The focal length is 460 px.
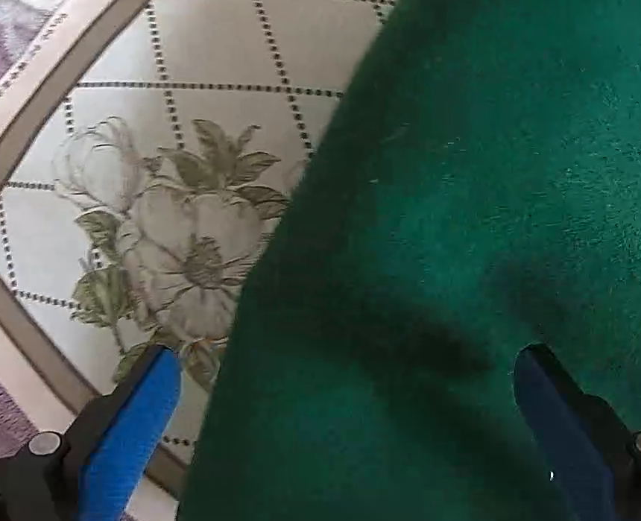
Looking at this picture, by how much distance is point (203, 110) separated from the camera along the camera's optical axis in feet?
0.640

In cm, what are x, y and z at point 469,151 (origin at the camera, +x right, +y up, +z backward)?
(4.0, 2.9, -11.5)

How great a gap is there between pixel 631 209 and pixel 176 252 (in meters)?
0.173

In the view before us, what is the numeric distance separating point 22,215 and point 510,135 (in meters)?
0.219

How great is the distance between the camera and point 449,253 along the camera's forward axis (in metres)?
0.118

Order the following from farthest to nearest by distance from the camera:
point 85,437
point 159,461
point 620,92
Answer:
point 159,461 → point 620,92 → point 85,437

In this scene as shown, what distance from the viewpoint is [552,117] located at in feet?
0.362

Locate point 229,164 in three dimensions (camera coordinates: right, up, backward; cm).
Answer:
(-4.0, 4.1, -19.3)

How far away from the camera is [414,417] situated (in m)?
0.119

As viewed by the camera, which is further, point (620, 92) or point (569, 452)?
point (620, 92)

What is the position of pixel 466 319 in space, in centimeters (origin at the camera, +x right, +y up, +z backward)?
(3.9, -1.6, -11.9)

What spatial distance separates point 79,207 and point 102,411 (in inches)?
5.44

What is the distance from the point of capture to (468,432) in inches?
4.61

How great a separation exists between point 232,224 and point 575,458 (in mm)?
156

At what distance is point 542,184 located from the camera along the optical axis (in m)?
0.112

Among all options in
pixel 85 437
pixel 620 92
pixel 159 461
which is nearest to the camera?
pixel 85 437

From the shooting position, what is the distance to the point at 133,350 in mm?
189

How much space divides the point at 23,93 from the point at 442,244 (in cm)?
22.7

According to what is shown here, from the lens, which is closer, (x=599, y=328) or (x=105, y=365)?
(x=599, y=328)

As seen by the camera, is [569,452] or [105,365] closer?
[569,452]

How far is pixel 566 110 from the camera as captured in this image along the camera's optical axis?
0.109 metres

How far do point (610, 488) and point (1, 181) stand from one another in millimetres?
268

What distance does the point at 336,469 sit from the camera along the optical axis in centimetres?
11.7
